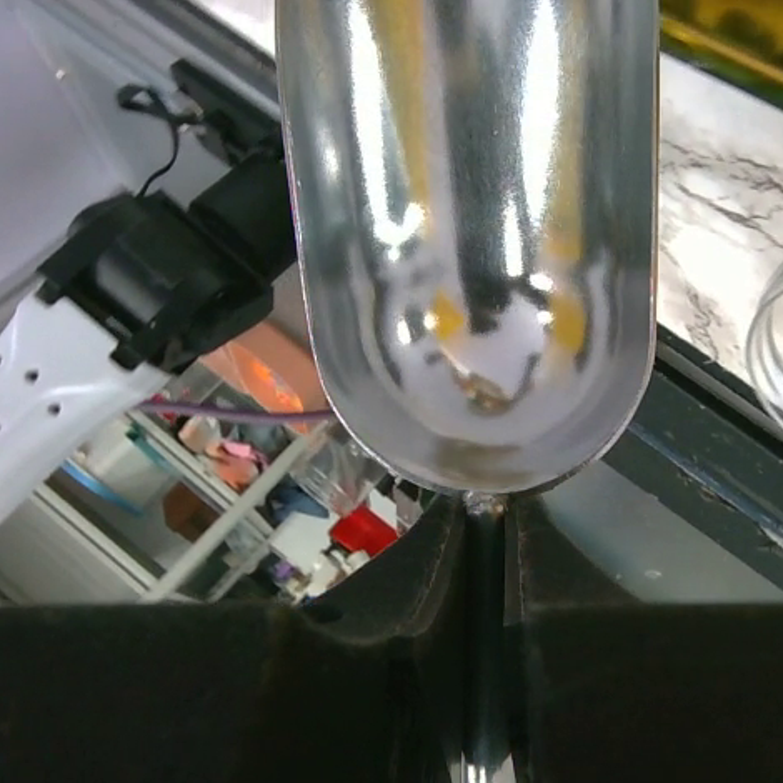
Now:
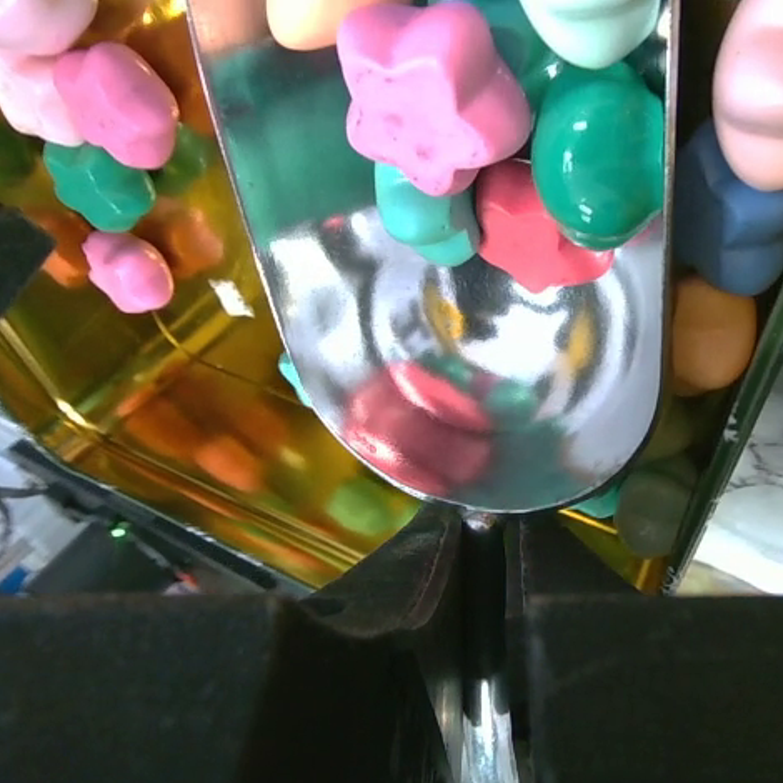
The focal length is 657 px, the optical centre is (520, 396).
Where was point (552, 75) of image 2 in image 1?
out of view
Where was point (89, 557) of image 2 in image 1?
[251, 178]
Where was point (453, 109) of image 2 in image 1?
out of view
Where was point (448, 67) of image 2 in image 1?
out of view
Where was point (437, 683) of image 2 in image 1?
on the gripper
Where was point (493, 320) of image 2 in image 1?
moved
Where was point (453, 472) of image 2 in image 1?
moved
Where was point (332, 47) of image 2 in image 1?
out of view
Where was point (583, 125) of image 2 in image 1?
out of view
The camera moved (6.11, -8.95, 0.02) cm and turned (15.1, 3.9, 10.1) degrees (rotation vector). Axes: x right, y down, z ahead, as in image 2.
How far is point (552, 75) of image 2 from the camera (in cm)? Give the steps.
Same point in image 1: out of view, so can't triangulate
Estimated depth ≈ 8.8 cm
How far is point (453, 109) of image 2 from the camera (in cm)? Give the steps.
Same point in image 1: out of view, so can't triangulate
Estimated depth ≈ 8.5 cm
